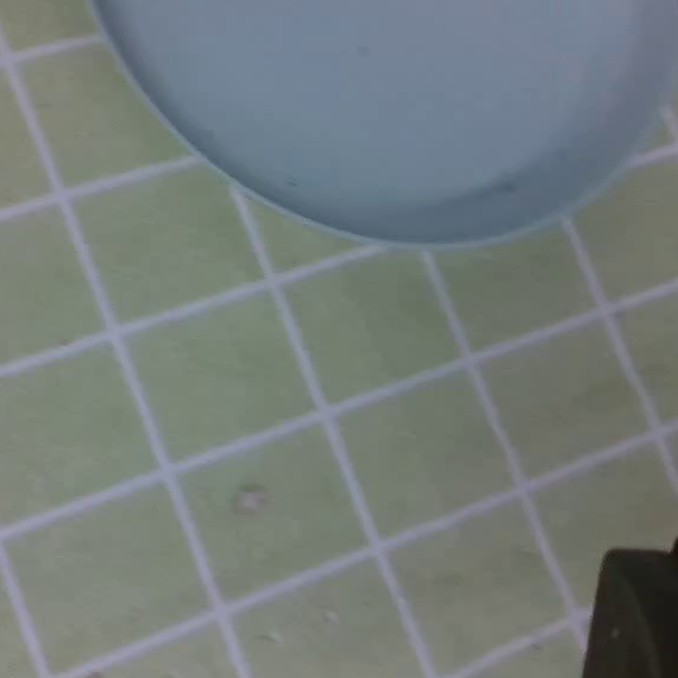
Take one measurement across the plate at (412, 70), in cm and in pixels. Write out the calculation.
Real size ≈ 15.8 cm
Edges: (135, 83), (675, 83)
Size in the image = 675 − 135 = 540 px
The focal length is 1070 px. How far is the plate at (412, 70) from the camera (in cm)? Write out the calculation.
Distance from the camera = focal length × real size ÷ size in the image = 1070 × 15.8 ÷ 540 = 31.3 cm
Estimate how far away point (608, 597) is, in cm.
10.8
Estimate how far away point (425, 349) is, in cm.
30.4
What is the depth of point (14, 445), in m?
0.27
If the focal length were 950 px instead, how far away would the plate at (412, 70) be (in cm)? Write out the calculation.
Distance from the camera = focal length × real size ÷ size in the image = 950 × 15.8 ÷ 540 = 27.8 cm
